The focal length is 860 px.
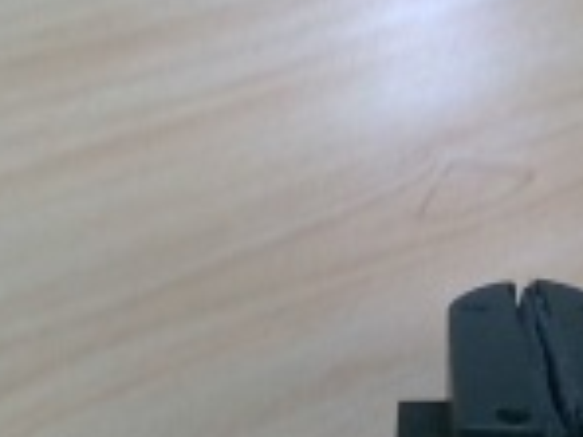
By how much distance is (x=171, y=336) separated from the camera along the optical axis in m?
0.173

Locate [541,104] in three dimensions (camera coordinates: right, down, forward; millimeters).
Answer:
(65, -30, 219)

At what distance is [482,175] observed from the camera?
0.202 m

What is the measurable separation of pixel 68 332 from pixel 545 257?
100 millimetres

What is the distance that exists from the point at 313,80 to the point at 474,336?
0.136 metres

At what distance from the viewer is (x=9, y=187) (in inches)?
7.86

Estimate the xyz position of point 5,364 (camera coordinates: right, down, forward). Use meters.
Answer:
(-0.052, 0.028, 0.169)

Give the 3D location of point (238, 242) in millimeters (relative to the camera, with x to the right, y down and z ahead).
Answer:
(-11, 5, 189)

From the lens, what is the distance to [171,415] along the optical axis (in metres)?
0.161

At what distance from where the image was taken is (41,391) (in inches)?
6.50

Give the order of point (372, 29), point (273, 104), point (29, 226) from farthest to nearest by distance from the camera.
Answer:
point (372, 29)
point (273, 104)
point (29, 226)

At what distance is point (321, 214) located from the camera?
0.194 metres

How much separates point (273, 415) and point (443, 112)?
0.095 meters

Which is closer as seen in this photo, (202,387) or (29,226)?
(202,387)

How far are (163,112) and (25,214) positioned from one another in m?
0.042

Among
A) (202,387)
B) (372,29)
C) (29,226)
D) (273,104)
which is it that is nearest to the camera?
(202,387)

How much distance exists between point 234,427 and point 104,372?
0.028 metres

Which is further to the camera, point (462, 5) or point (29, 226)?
point (462, 5)

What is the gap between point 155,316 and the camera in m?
0.176

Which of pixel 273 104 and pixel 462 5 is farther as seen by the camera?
pixel 462 5

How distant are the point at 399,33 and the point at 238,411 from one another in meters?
0.122

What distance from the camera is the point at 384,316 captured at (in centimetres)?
17.5

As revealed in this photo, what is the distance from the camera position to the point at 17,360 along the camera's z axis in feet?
0.558
